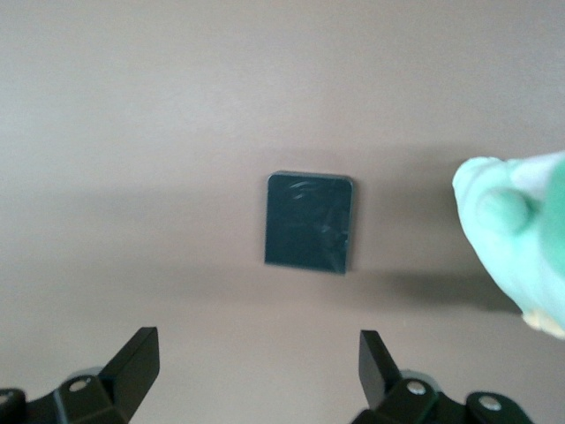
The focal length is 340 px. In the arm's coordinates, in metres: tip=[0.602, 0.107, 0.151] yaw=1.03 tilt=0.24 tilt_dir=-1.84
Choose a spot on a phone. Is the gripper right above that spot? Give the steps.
Phone: at (309, 221)
Going straight down, the gripper lands at: (308, 252)
Offset right in the picture ≈ 0.001 m
Offset up in the picture ≈ 0.028 m
Picture right, in the arm's axes = (cos(yaw), sin(yaw)) = (cos(1.03), sin(1.03)) = (0.515, 0.857)
Picture up, in the arm's axes = (-sin(yaw), cos(yaw)) = (-0.857, 0.515)
Move = offset right * picture right + offset up * picture up = 0.001 * (0.515, 0.857) + 0.028 * (-0.857, 0.515) = (-0.023, 0.015) m
Target = tip + move = (0.602, 0.107) + (-0.023, 0.015) = (0.579, 0.122) m
Distance to move = sqrt((-0.023)^2 + 0.015^2) = 0.027 m
Lined up (within 0.02 m)? 0.027 >= 0.02, so no
